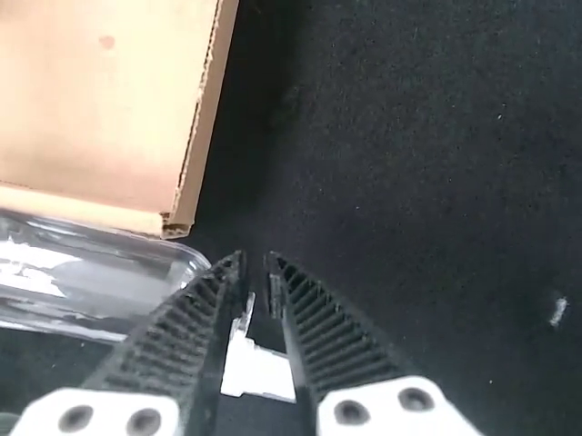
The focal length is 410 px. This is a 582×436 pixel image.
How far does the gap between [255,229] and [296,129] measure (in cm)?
4.7

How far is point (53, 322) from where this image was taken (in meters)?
0.17

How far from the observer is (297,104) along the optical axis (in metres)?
0.18

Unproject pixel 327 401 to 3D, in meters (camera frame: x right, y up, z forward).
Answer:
(0.008, -0.035, 0.077)

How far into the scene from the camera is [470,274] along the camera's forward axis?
0.589 ft

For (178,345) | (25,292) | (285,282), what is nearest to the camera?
(178,345)

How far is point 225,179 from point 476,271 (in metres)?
0.12

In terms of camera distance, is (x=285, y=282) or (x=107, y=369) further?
(x=285, y=282)

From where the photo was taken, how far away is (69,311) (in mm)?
169

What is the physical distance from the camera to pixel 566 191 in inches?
7.18

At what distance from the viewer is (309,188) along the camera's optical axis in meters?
0.18

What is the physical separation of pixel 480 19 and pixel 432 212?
89 millimetres

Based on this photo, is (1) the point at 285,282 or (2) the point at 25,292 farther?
(2) the point at 25,292

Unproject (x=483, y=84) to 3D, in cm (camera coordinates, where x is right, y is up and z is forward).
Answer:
(8.8, 5.7, 18.3)

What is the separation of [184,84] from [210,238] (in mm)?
66

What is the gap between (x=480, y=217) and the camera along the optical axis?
0.593 feet

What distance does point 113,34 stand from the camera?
17.6cm

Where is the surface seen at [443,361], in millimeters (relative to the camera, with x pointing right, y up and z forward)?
(68, -64, 178)

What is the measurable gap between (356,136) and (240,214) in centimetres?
6.1

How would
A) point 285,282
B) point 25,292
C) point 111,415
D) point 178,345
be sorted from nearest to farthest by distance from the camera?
point 111,415, point 178,345, point 285,282, point 25,292

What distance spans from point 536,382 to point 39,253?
0.22 metres

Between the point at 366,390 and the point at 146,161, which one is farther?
the point at 146,161

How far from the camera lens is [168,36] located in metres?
0.18
